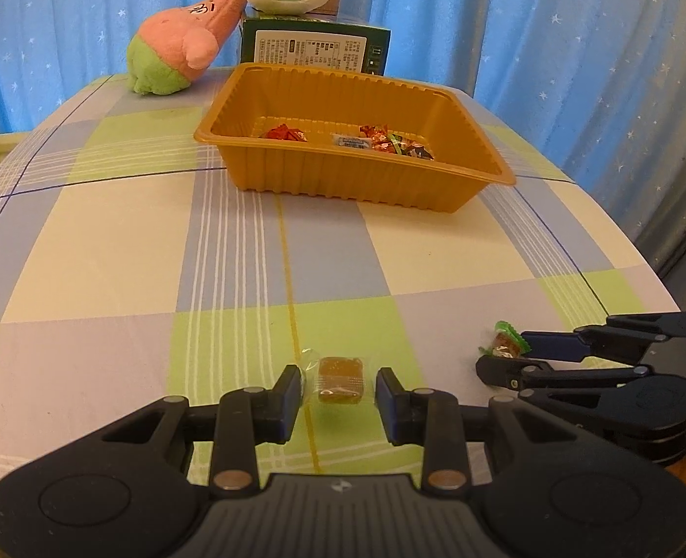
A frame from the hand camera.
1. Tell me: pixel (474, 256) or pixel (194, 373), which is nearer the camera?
pixel (194, 373)
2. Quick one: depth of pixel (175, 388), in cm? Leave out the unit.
18.3
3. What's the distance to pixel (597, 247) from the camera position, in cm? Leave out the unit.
36.2
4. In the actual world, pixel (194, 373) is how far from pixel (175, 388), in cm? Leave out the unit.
1.5
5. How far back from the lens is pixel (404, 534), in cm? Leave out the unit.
4.6
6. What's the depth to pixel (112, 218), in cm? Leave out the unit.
26.6
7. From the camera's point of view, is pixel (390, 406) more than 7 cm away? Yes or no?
yes
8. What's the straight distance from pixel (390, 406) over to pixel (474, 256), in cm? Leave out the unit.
22.8
